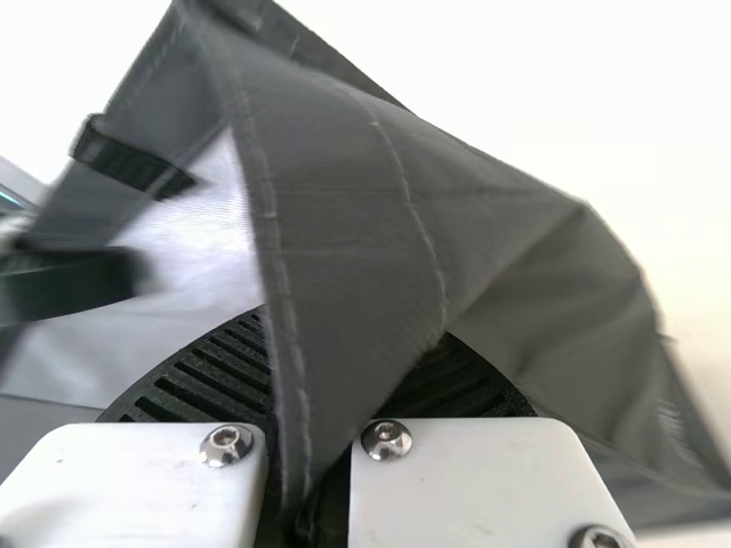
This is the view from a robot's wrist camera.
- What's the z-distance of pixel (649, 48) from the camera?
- The depth is 14.2 in.
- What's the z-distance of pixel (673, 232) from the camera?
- The depth is 19.8 in.
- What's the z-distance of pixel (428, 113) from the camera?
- The depth is 21.4 in.
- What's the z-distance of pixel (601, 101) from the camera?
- The depth is 16.6 in.
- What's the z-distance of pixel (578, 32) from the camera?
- The depth is 14.8 in.
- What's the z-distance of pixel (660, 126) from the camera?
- The depth is 16.3 in.
